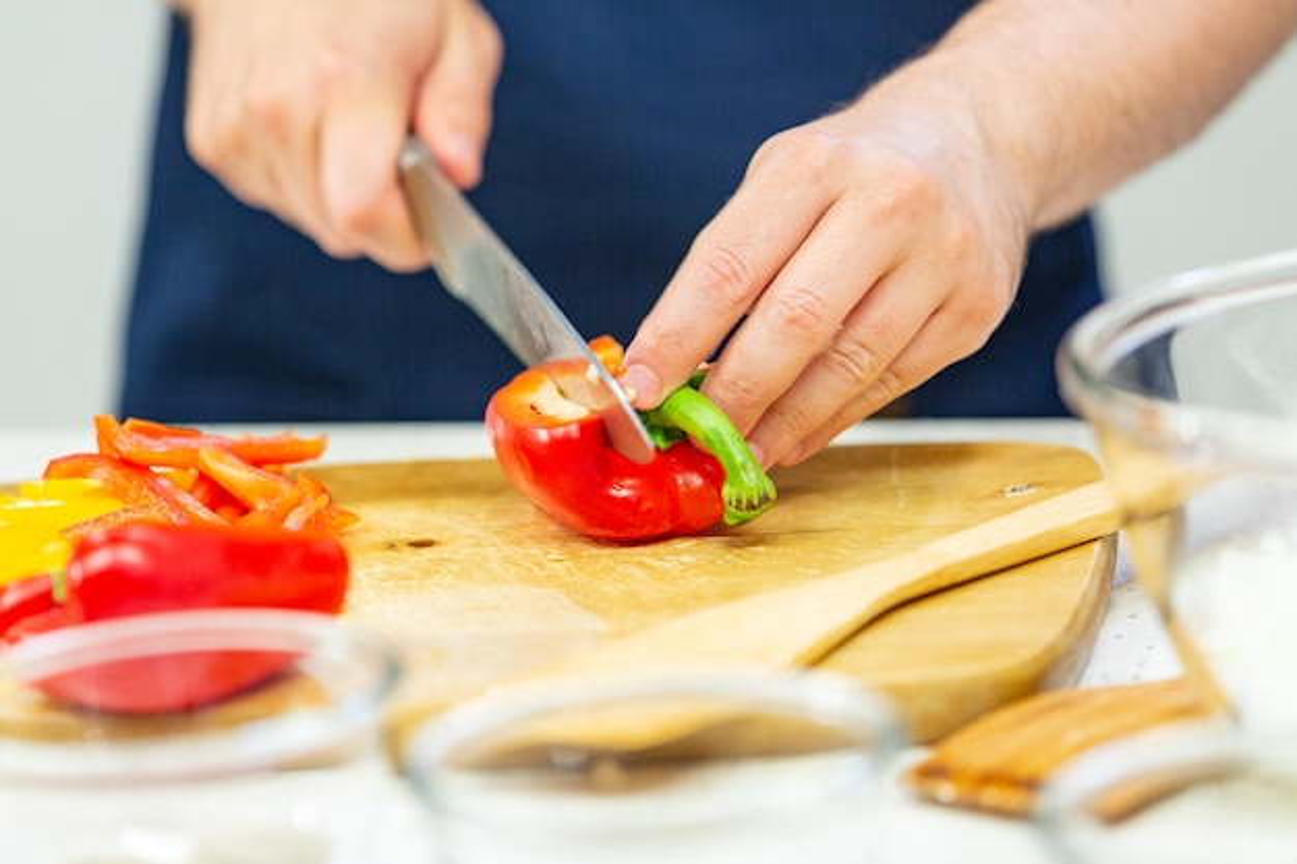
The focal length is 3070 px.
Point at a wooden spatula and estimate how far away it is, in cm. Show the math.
Position in the image: (817, 614)
Edge pixels: (510, 746), (1111, 498)
Size in pixels = sqrt((1111 - 510)^2 + (746 - 498)^2) = 650 px
Actual size ≈ 19.8 cm
Distance = focal length * actual size / size in pixels = 3070 * 19.8 / 650 = 93.5 cm
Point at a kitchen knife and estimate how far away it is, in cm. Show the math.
Position in the image: (512, 301)
Edge pixels: (400, 156), (649, 458)
Size in pixels = sqrt((649 - 400)^2 + (458 - 156)^2) = 391 px
Actual size ≈ 14.1 cm
Distance = focal length * actual size / size in pixels = 3070 * 14.1 / 391 = 110.7 cm
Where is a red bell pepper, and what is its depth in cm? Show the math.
Position in the image: (616, 481)
Edge pixels: (487, 429), (773, 496)
Size in pixels = sqrt((773 - 487)^2 + (496 - 429)^2) = 294 px
Actual size ≈ 10.2 cm
Distance = focal length * actual size / size in pixels = 3070 * 10.2 / 294 = 106.5 cm
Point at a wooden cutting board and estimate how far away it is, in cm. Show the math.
Position in the image: (817, 523)
Edge pixels: (357, 572), (1109, 579)
Size in pixels = sqrt((1109 - 357)^2 + (579 - 572)^2) = 752 px
Actual size ≈ 25.1 cm
Distance = focal length * actual size / size in pixels = 3070 * 25.1 / 752 = 102.5 cm
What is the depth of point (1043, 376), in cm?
139.8
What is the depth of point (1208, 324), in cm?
93.1
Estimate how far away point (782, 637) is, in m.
0.916
